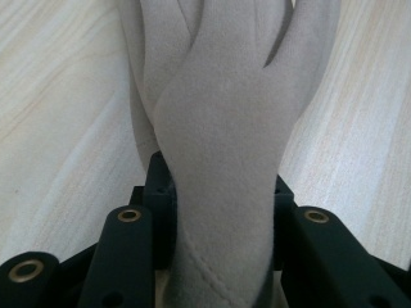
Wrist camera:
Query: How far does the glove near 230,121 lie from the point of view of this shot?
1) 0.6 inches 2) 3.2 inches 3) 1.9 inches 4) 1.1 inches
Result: 2
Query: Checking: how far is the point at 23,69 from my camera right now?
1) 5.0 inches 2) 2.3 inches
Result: 1
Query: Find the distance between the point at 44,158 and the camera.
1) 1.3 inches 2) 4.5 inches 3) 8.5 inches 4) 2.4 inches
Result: 2
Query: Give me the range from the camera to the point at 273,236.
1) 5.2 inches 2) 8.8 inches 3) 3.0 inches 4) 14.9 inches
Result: 3
